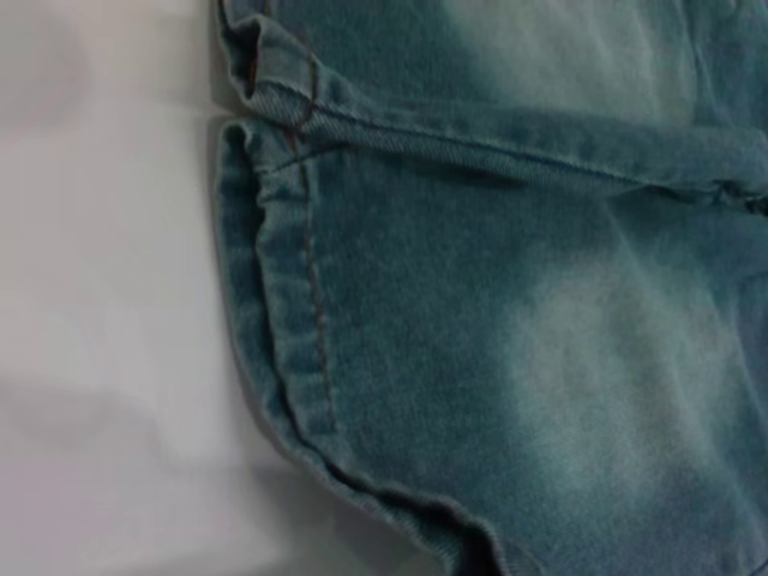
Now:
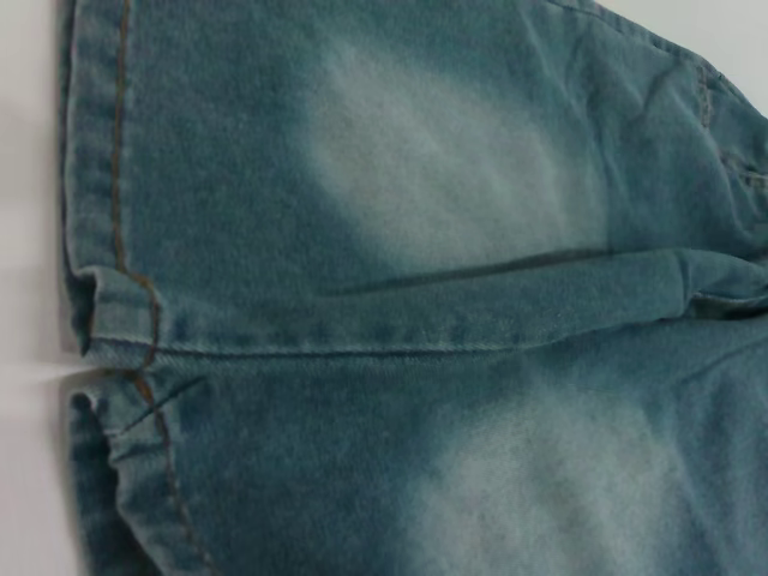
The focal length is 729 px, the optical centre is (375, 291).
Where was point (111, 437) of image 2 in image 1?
[262, 173]
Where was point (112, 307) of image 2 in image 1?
[276, 52]
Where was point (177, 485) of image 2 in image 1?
[311, 242]
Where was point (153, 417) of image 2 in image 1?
[297, 166]
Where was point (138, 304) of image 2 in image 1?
[299, 55]
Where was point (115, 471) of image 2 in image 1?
[263, 209]
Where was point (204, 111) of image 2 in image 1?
out of view
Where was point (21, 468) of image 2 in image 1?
[175, 193]
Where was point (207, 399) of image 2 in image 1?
[341, 171]
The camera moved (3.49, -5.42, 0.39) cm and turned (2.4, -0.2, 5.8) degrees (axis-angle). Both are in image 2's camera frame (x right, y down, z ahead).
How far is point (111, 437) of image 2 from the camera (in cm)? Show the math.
In image 1: (262, 173)
Lens distortion: small
Without the rotation = (262, 173) rotated by (-2.4, 0.2, -5.8) degrees = (255, 216)
Parallax in y = 216 − 437 = -221 px
Pixels from centre = 216 − 291 = -75 px
Depth = (focal length × move down − pixels from centre × move ahead) / parallax = (729 × (-5.42) − (-75) × 0.39) / (-221) = (-3951.18 − (-29.25)) / (-221) = -3921.93 / (-221) = 17.7 cm
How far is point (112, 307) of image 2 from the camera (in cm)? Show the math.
In image 1: (276, 52)
Lens distortion: small
Without the rotation = (276, 52) rotated by (-2.4, 0.2, -5.8) degrees = (258, 96)
Parallax in y = 96 − 307 = -211 px
Pixels from centre = 96 − 291 = -195 px
Depth = (focal length × move down − pixels from centre × move ahead) / parallax = (729 × (-5.42) − (-195) × 0.39) / (-211) = (-3951.18 − (-76.05)) / (-211) = -3875.13 / (-211) = 18.4 cm
